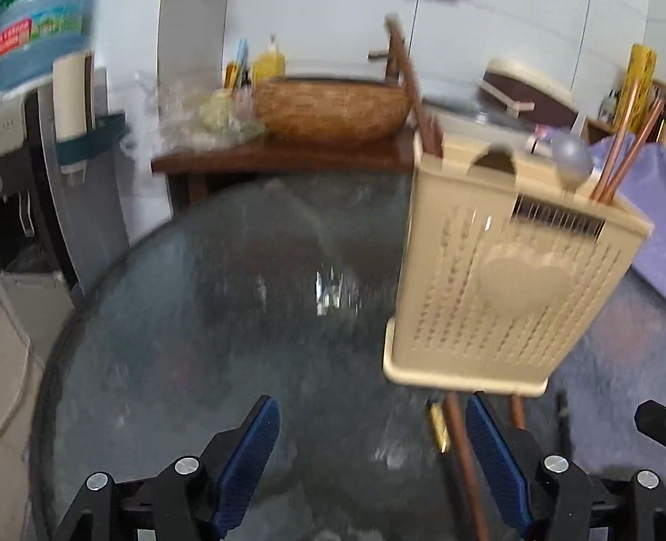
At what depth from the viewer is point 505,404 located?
0.689 ft

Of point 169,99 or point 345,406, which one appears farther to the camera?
point 169,99

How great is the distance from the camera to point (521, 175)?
0.622 feet

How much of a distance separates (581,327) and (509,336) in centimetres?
5.1

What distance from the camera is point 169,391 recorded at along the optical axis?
8.47 inches

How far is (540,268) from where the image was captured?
15.4 centimetres

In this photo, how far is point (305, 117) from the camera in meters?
0.651

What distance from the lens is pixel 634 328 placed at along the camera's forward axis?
0.281m

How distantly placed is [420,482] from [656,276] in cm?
66.2

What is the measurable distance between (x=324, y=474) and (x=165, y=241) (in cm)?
32.8

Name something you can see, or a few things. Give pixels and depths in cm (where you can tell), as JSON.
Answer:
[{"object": "round glass table", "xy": [211, 325]}, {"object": "blue bottle", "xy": [42, 5]}, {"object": "spoon", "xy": [572, 151], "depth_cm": 17.5}, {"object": "beige perforated utensil holder", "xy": [509, 269], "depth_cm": 15.9}, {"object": "woven basket", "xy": [329, 107], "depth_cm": 62.7}]

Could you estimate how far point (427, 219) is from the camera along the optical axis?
0.155m

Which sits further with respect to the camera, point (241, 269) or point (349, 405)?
point (241, 269)

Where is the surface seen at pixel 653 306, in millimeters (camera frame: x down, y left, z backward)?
(35, -451, -318)

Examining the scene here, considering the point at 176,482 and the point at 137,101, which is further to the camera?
the point at 137,101

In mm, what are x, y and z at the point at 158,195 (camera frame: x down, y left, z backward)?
(-202, 454, -779)

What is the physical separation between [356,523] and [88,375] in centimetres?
23.5

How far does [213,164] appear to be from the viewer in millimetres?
672
